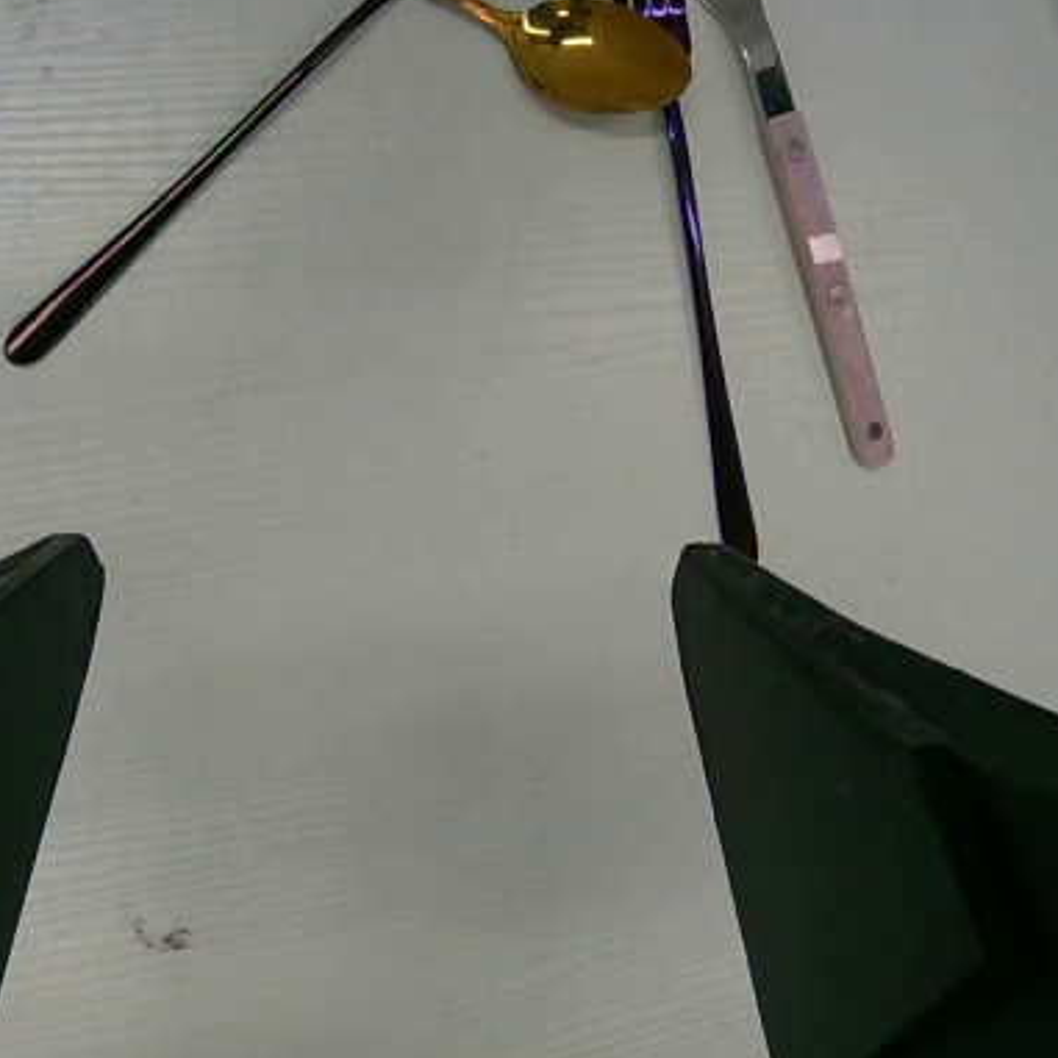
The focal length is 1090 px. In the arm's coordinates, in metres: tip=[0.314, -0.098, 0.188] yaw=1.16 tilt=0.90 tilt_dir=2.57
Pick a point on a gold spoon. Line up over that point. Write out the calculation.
Gold spoon: at (587, 54)
Spot straight below the gripper: (284, 499)
Gap right in the image ≈ 0.083 m
Gap up in the image ≈ 0.129 m
Image right, in the arm's axes = (cos(yaw), sin(yaw)) = (cos(1.16), sin(1.16)) = (0.399, 0.917)
Image up, in the arm's axes = (-sin(yaw), cos(yaw)) = (-0.917, 0.399)
Move = gap right × image right + gap up × image up = 0.083 × (0.399, 0.917) + 0.129 × (-0.917, 0.399) = (-0.085, 0.128) m
New position = tip + move = (0.314, -0.098) + (-0.085, 0.128) = (0.229, 0.030) m
Length of the move = √((-0.085)² + 0.128²) = 0.154 m
Lined up before moving (within 0.02 m)? 0.154 ≥ 0.02, so no
